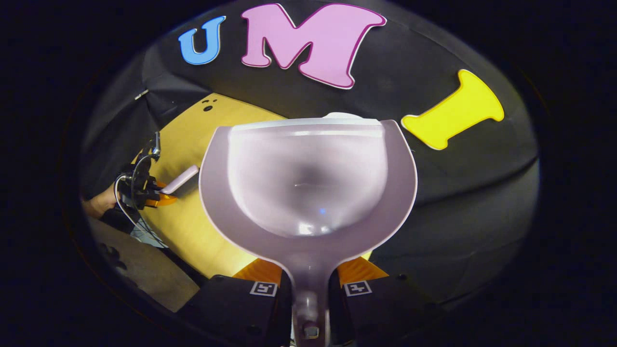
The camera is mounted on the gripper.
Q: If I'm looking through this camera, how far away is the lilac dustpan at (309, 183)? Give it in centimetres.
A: Approximately 17 centimetres.
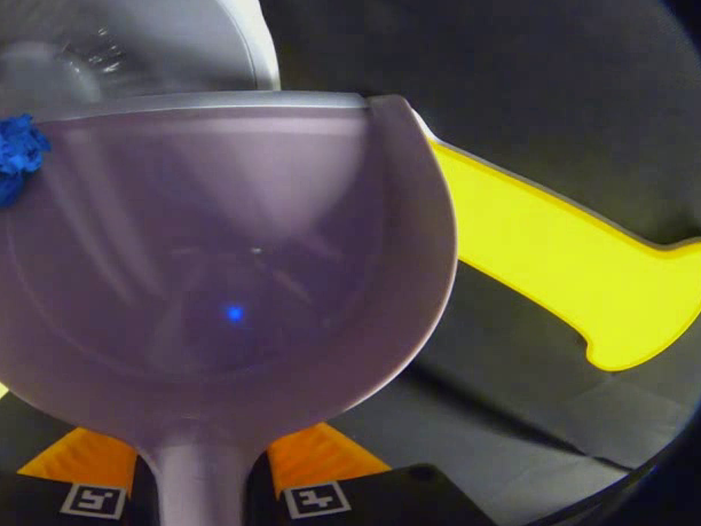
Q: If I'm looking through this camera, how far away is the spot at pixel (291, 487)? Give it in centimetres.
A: Approximately 8 centimetres.
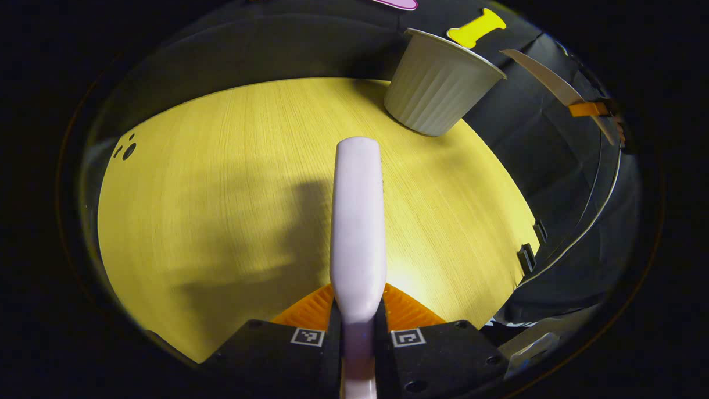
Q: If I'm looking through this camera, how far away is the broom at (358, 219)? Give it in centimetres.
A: Approximately 11 centimetres.
